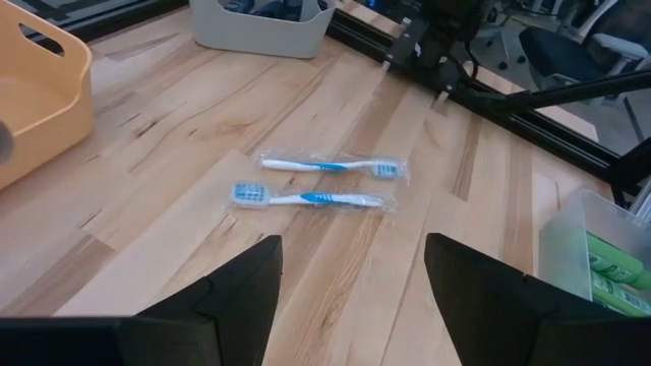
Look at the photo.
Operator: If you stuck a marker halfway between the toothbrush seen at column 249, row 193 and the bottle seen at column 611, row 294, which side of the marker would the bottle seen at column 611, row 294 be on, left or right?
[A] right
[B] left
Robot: [A] right
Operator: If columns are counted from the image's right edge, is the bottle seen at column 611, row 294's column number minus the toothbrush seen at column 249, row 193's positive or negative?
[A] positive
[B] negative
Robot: [B] negative
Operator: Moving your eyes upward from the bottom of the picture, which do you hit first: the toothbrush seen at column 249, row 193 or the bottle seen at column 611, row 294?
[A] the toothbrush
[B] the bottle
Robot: [B] the bottle
